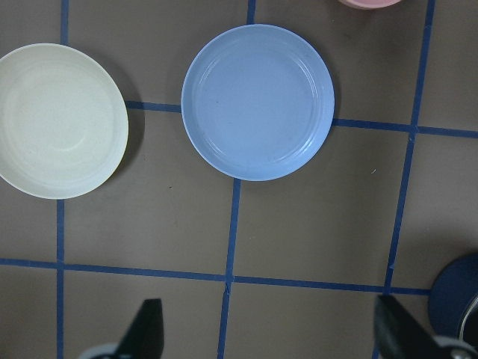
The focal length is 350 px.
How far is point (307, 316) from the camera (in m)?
0.529
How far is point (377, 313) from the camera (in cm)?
14.3
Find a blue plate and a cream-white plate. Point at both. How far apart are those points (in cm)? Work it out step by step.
Blue plate: at (258, 102), depth ≈ 47.5 cm
Cream-white plate: at (55, 120), depth ≈ 47.3 cm
Offset in the image plane ≈ 27.7 cm
Depth offset = 47.5 - 47.3 = 0.2 cm
Distance = √(offset in the image plane² + depth offset²) = √(27.7² + 0.2²) = 27.7 cm
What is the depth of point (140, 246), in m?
0.508
